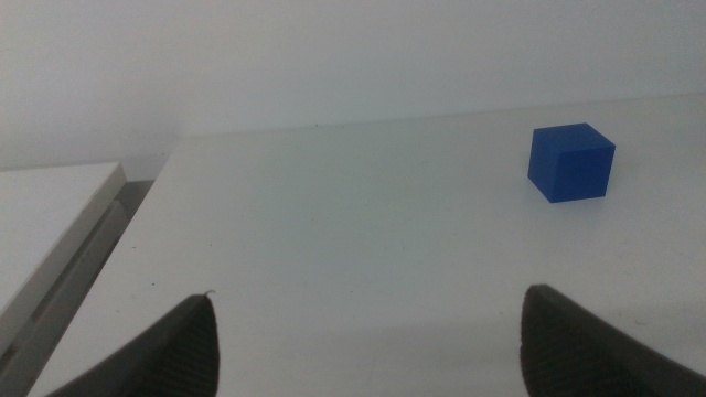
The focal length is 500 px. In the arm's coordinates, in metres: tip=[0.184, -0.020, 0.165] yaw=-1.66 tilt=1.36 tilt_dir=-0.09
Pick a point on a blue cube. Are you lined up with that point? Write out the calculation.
Blue cube: at (570, 161)
Spot straight below the gripper: below the image
Error right in the image ≈ 0.174 m
Error up in the image ≈ 0.279 m
Image right, in the arm's axes = (cos(yaw), sin(yaw)) = (cos(-1.66), sin(-1.66)) = (-0.089, -0.996)
Image up, in the arm's axes = (-sin(yaw), cos(yaw)) = (0.996, -0.089)
Move = error right × image right + error up × image up = 0.174 × (-0.089, -0.996) + 0.279 × (0.996, -0.089) = (0.262, -0.198) m
Target = tip + move = (0.184, -0.020) + (0.262, -0.198) = (0.446, -0.218) m
Distance to move = √(0.262² + (-0.198)²) = 0.328 m
Lined up (within 0.02 m)? 0.328 ≥ 0.02, so no
